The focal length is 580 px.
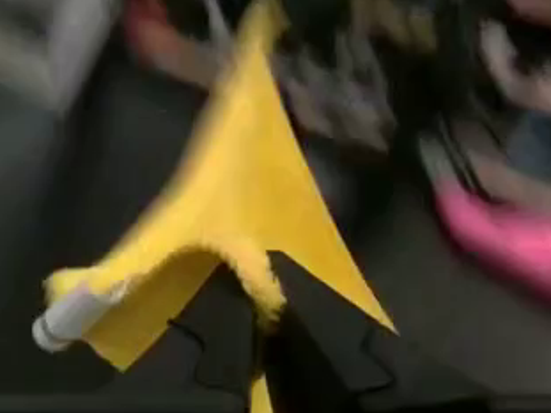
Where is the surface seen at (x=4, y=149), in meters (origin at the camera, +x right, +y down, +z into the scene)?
(-0.211, -0.044, 0.422)

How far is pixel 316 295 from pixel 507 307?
0.47 metres

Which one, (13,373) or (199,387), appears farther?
(13,373)

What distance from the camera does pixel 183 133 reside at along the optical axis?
1.867 feet

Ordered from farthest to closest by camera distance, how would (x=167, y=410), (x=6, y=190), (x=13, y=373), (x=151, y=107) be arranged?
(x=151, y=107) → (x=6, y=190) → (x=13, y=373) → (x=167, y=410)

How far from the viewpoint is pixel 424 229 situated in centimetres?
58.5

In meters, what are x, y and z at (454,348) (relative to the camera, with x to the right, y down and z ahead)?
(0.124, 0.100, 0.433)

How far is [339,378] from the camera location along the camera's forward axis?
0.212ft

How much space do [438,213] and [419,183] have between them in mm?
60

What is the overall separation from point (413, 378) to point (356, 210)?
506 millimetres

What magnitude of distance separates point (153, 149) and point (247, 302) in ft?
1.48

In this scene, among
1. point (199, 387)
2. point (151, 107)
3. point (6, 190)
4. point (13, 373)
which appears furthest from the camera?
point (151, 107)

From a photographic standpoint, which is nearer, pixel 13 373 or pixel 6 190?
pixel 13 373

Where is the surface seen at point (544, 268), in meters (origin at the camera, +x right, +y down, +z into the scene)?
(0.243, 0.056, 0.566)

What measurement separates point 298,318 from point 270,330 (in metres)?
0.01

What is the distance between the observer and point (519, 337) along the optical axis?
1.575 feet

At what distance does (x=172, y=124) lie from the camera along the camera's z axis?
1.890 feet

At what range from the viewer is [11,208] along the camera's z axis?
14.54 inches

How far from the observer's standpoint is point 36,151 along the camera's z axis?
0.44m

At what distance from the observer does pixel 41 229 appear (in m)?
0.36

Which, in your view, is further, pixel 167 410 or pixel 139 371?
pixel 139 371

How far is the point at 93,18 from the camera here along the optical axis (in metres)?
0.58

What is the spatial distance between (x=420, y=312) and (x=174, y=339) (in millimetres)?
408
